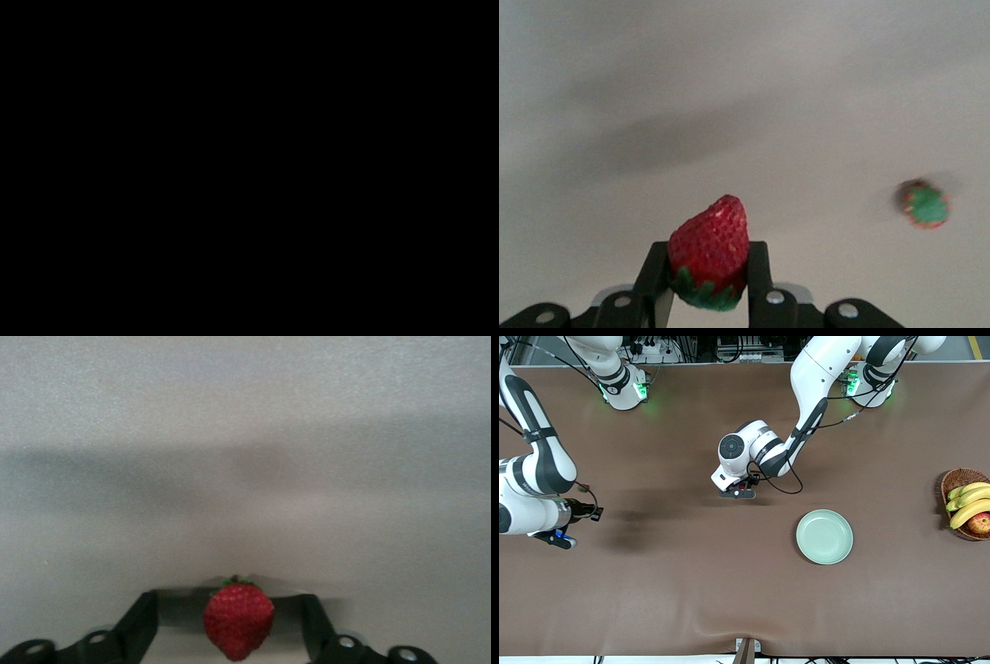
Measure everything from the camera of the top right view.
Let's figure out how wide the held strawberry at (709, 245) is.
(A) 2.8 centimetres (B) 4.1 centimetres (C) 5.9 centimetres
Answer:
(A) 2.8 centimetres
